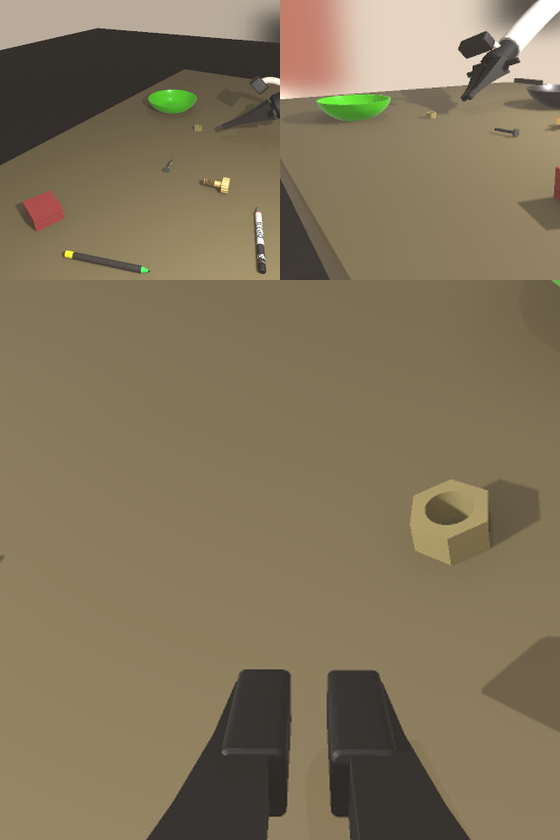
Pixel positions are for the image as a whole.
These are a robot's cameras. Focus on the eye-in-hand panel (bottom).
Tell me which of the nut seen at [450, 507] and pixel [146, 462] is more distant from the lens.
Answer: Pixel [146, 462]
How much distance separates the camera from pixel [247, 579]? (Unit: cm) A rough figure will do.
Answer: Approximately 17 cm
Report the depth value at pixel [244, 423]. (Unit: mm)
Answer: Approximately 229 mm
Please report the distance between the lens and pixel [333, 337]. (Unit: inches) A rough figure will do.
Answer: Approximately 10 in
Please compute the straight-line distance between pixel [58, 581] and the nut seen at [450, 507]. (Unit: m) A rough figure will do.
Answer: Approximately 0.13 m
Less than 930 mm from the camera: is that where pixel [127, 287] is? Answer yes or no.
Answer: Yes
